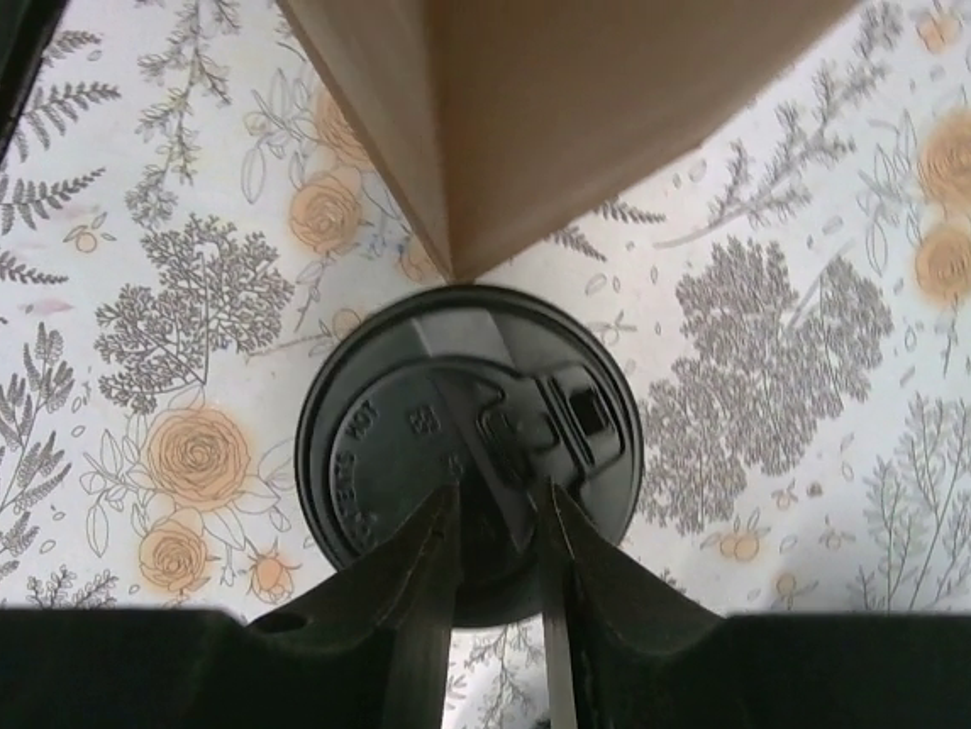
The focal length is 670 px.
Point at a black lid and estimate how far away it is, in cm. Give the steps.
Location: (475, 389)
Endpoints: (317, 375), (627, 524)
Size in the image = sqrt((627 - 317)^2 + (524 - 375)^2) = 344 px
True size: about 8.3 cm
Depth = focal length * true size / size in the image = 670 * 8.3 / 344 = 16.2 cm
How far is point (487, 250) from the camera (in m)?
0.235
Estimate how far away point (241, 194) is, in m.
0.251
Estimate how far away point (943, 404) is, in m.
0.275
